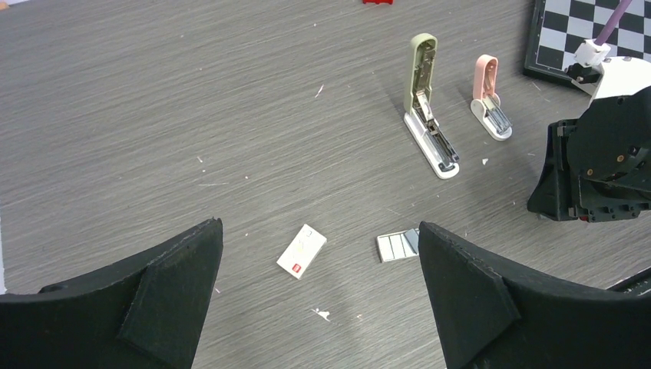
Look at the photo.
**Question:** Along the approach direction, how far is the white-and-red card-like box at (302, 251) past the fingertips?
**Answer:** 10.0 cm forward.

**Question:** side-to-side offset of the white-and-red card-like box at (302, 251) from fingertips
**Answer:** It's 2.3 cm to the left.

